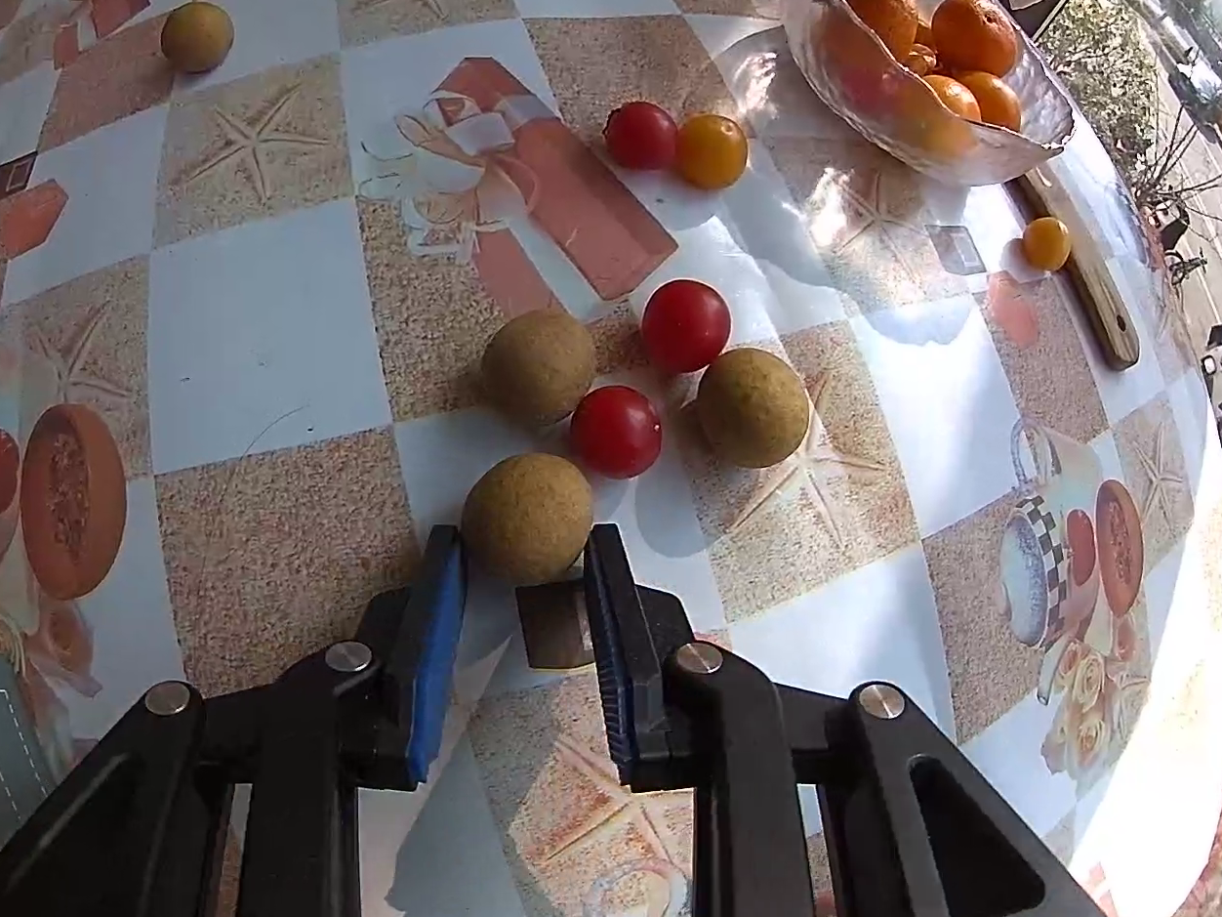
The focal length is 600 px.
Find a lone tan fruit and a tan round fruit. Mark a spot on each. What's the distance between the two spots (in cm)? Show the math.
Lone tan fruit: at (195, 35), depth ≈ 15.4 cm
Tan round fruit: at (525, 517), depth ≈ 11.1 cm
Gap in the image plane ≈ 17.9 cm
Depth gap = 15.4 - 11.1 = 4.3 cm
Total distance = √(gap in the image plane² + depth gap²) = √(17.9² + 4.3²) = 18.4 cm
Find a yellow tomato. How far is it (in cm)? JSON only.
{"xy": [711, 149], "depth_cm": 15.2}
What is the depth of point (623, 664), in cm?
7.6
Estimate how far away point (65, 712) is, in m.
0.11
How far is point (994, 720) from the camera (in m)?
0.12
